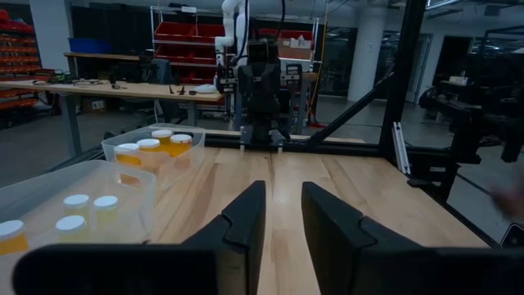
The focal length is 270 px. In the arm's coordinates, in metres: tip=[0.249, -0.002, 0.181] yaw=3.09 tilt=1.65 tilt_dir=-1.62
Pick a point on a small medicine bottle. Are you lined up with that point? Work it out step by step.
Small medicine bottle: pixel (13, 240)
Where the gripper would land if lowered straight down: below the image
Error right in the image ≈ -0.266 m
Error up in the image ≈ 0.142 m
Image right, in the arm's axes = (cos(yaw), sin(yaw)) = (cos(3.09), sin(3.09)) = (-0.999, 0.052)
Image up, in the arm's axes = (-sin(yaw), cos(yaw)) = (-0.052, -0.999)
Move = error right × image right + error up × image up = -0.266 × (-0.999, 0.052) + 0.142 × (-0.052, -0.999) = (0.258, -0.156) m
Goal = tip + move = (0.249, -0.002) + (0.258, -0.156) = (0.507, -0.158) m
Length of the move = √(0.258² + (-0.156)²) = 0.301 m
Lined up (within 0.02 m)? 0.301 ≥ 0.02, so no
